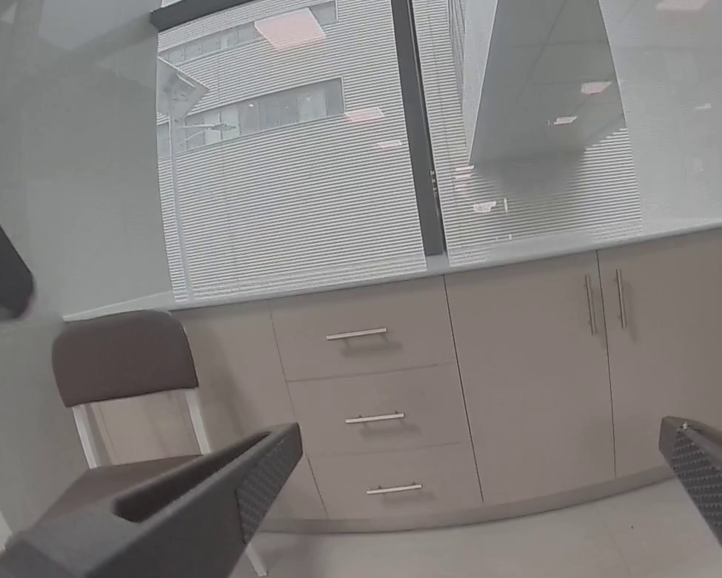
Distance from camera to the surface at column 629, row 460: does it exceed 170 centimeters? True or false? false
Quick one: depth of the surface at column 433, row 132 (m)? The camera is 1.289 meters from the surface at column 433, row 132.
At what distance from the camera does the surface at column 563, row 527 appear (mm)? The depth is 906 millimeters.
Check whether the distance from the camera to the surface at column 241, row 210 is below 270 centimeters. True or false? true
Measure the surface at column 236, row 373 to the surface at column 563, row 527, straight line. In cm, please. Estimated: 99.7 centimeters.
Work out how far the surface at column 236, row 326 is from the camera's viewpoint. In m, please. Somewhere near 1.041 meters.
